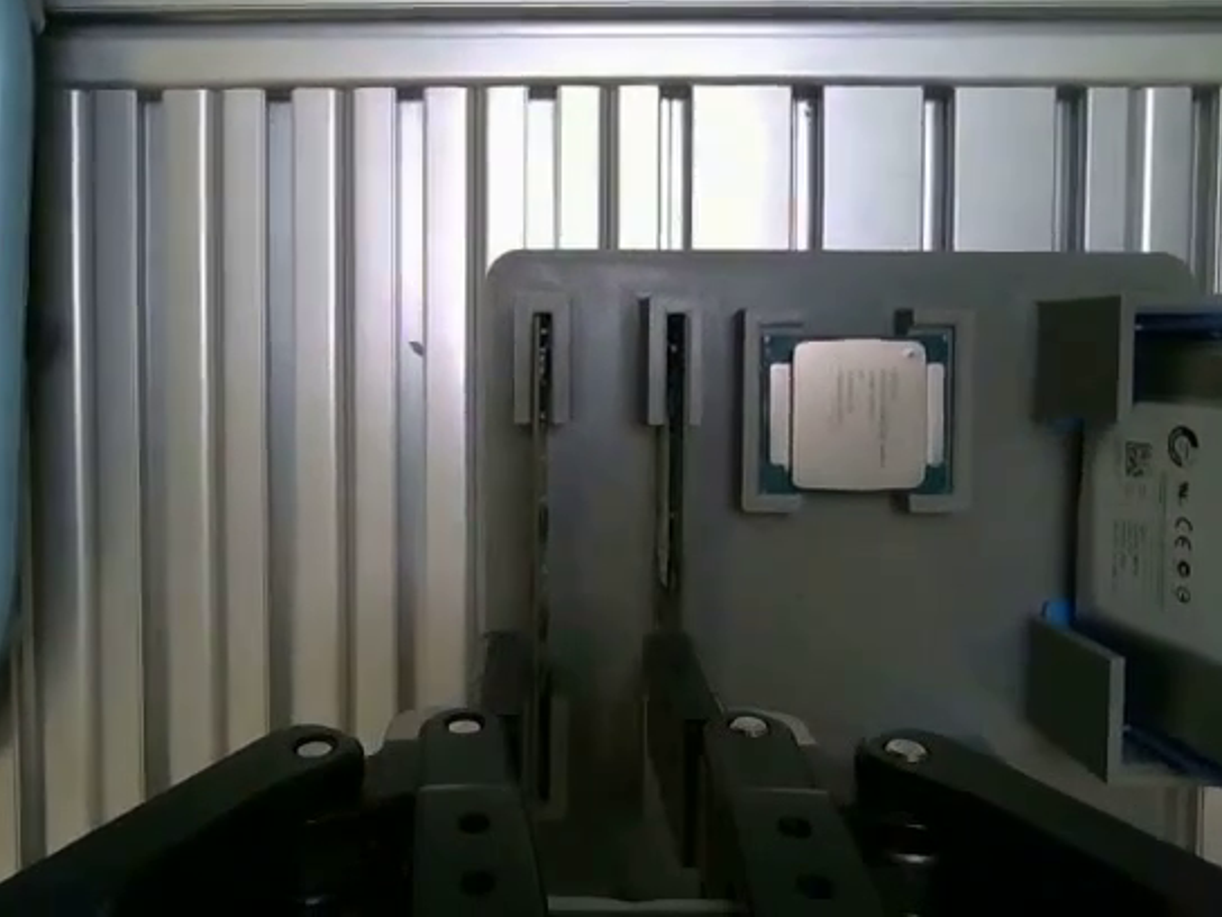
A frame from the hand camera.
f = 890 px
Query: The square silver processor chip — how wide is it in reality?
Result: 3.8 cm
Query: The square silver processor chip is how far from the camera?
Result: 24.6 cm
